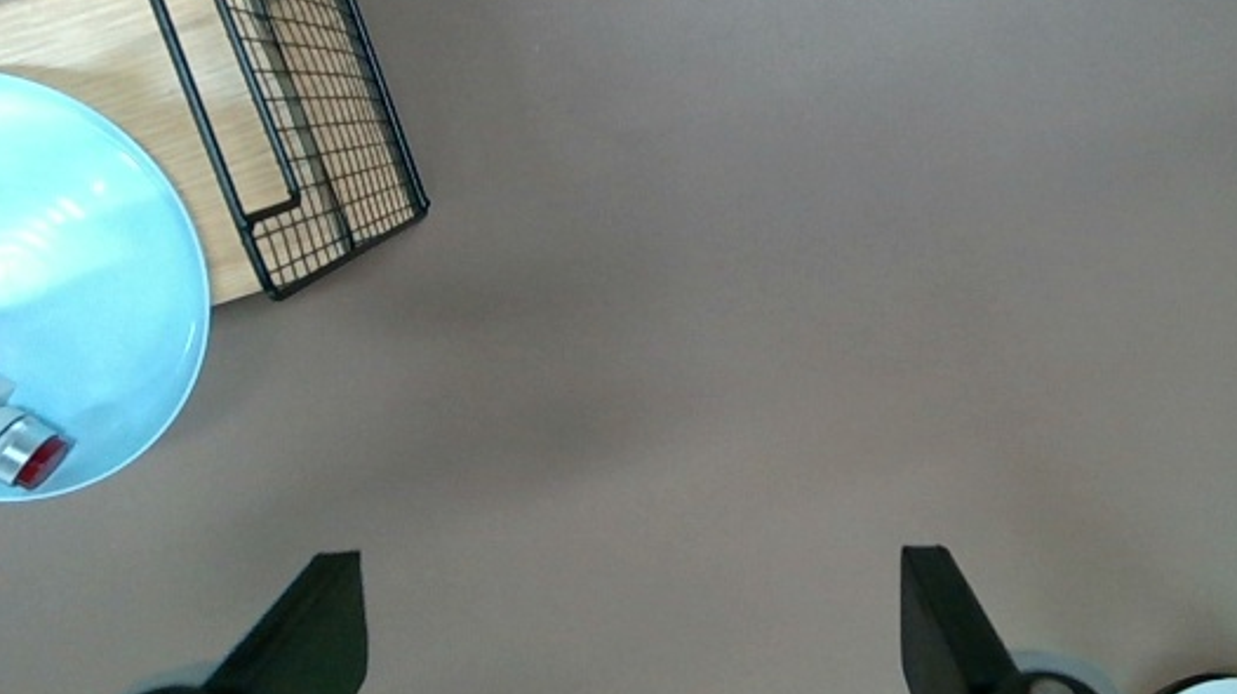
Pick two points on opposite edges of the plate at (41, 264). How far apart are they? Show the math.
Actual size ≈ 17.2 cm
Edge pixels: (72, 99), (72, 490)
Size in pixels = 490 - 99 = 391 px
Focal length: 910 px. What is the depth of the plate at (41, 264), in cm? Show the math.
Distance from the camera = focal length × actual size / size in pixels = 910 × 17.2 / 391 = 40.0 cm
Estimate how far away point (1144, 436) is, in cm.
61.0
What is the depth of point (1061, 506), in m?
0.61
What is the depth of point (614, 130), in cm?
55.8
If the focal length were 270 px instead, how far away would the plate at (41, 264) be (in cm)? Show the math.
Distance from the camera = focal length × actual size / size in pixels = 270 × 17.2 / 391 = 11.9 cm
